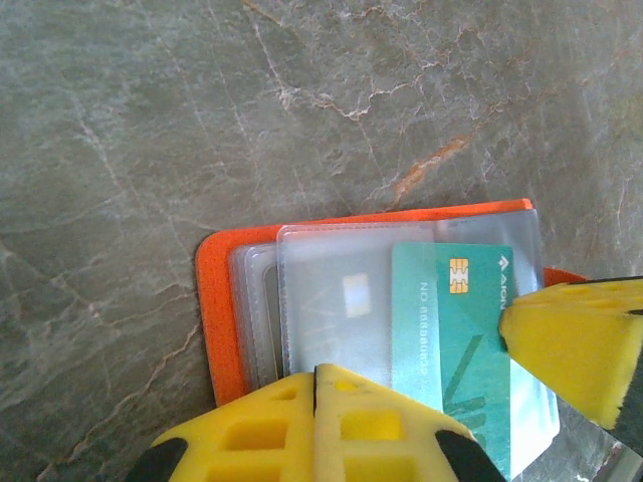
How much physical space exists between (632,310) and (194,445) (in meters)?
0.123

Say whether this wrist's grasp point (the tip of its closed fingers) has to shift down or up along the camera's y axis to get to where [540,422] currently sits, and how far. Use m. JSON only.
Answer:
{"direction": "down", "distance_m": 0.035}

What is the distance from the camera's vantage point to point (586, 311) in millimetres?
117

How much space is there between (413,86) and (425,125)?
14 millimetres

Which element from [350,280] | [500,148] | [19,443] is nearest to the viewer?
[19,443]

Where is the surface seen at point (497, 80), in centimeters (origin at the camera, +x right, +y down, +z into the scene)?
(8.5, -7.6, 18.4)

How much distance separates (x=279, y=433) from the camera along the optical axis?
0.071m

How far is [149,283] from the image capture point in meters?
0.083

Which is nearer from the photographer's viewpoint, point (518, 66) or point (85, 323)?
point (85, 323)

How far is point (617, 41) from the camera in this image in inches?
12.23

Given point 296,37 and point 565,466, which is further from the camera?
point 565,466

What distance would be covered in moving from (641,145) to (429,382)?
35.1cm

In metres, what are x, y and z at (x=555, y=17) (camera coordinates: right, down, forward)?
(0.142, -0.134, 0.233)

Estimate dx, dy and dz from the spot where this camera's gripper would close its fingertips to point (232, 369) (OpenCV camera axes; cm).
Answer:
(-2.0, -0.6, -0.3)

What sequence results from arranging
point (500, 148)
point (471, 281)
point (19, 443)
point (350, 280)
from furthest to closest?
point (500, 148) > point (471, 281) > point (350, 280) > point (19, 443)

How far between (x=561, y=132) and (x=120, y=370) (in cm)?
25.1

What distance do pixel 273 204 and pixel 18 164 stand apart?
5.4 centimetres

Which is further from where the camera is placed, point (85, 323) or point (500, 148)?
point (500, 148)

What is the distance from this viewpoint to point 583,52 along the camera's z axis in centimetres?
26.0

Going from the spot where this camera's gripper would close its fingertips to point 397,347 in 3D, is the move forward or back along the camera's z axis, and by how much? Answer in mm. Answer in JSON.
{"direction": "forward", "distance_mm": 17}

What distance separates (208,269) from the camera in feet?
0.292

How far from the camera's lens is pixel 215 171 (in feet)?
0.307

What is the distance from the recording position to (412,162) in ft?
0.460

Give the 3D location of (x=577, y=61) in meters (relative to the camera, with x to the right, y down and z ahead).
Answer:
(0.168, -0.116, 0.252)

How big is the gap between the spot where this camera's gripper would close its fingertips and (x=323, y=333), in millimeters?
13

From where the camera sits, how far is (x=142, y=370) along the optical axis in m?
0.081

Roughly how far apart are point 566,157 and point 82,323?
255 mm
